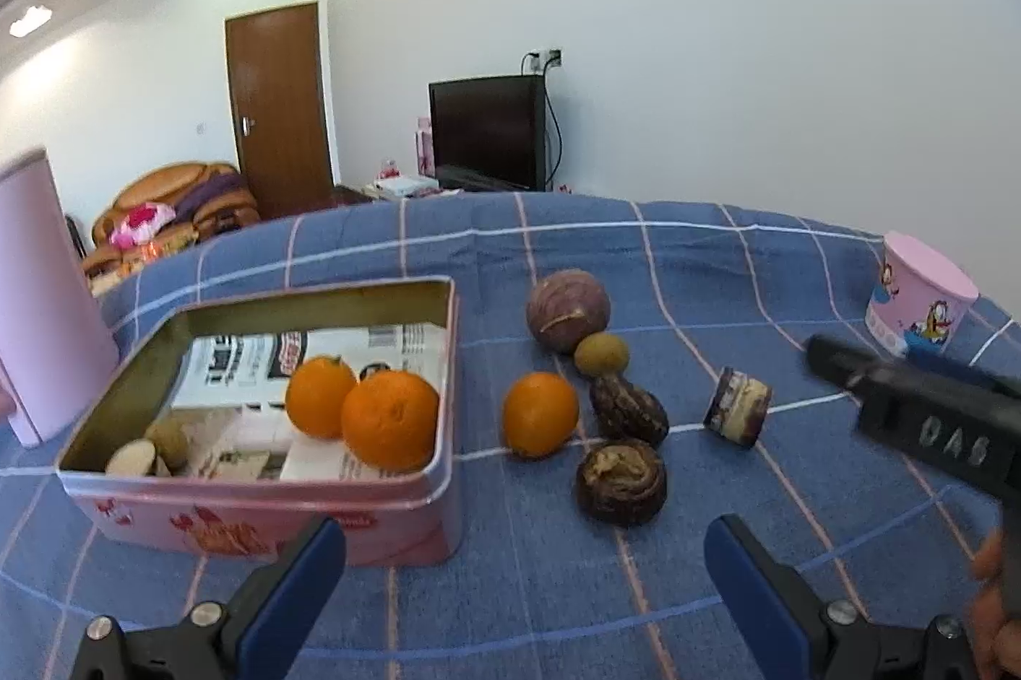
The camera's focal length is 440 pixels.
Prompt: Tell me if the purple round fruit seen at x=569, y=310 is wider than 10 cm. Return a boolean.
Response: false

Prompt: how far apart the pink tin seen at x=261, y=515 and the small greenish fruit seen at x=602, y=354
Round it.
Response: about 18 cm

